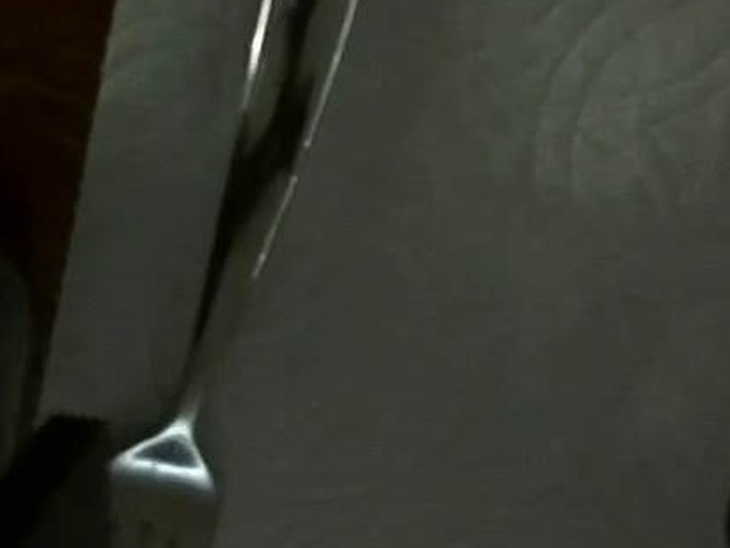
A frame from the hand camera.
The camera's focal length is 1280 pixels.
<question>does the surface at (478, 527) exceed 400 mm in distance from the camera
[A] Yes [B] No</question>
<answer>[B] No</answer>
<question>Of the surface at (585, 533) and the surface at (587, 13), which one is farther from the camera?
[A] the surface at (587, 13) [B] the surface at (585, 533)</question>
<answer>[B] the surface at (585, 533)</answer>
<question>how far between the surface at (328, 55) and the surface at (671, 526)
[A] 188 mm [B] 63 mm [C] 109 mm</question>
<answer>[C] 109 mm</answer>
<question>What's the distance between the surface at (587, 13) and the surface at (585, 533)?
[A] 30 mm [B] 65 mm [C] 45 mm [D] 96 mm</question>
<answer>[D] 96 mm</answer>
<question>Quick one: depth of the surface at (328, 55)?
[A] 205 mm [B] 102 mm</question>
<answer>[A] 205 mm</answer>
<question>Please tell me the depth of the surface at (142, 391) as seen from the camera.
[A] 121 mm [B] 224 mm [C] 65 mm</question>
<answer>[B] 224 mm</answer>
